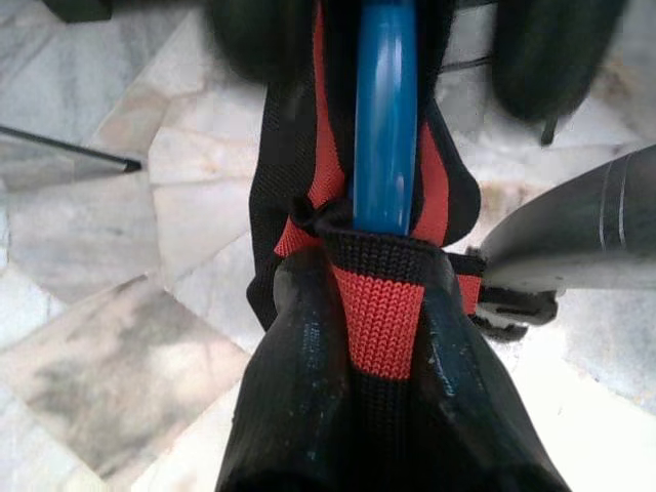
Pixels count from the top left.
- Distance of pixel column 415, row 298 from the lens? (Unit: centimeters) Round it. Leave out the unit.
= 6
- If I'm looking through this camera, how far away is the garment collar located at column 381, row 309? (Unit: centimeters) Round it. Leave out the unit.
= 6
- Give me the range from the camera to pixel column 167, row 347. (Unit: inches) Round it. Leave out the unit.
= 30
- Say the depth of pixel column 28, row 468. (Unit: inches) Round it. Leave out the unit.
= 27
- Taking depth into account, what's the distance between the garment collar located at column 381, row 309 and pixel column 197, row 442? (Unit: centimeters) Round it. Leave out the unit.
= 74
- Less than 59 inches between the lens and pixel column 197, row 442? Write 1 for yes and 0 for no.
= 1
